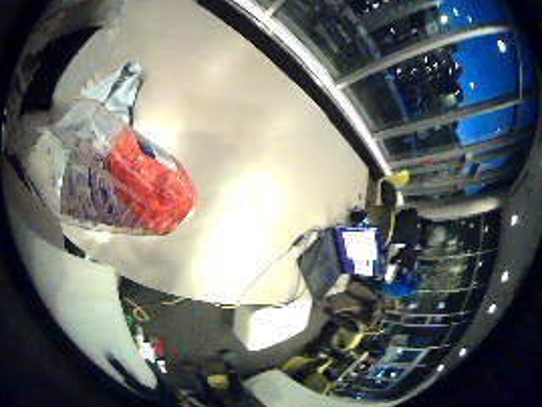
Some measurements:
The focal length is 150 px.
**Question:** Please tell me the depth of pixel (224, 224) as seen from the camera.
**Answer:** Around 18.0 inches.

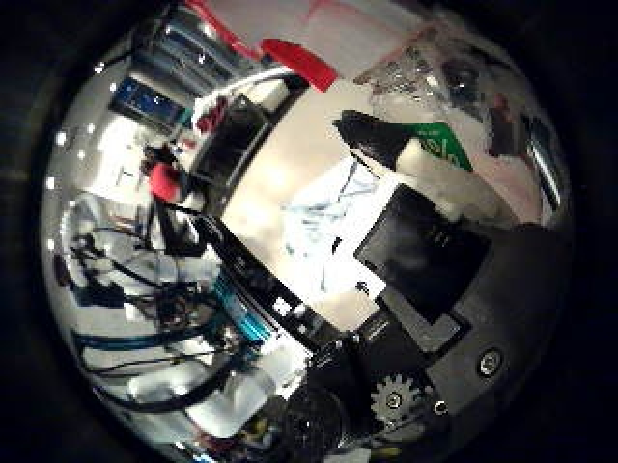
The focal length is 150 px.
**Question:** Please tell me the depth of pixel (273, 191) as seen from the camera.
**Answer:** Around 21.9 inches.

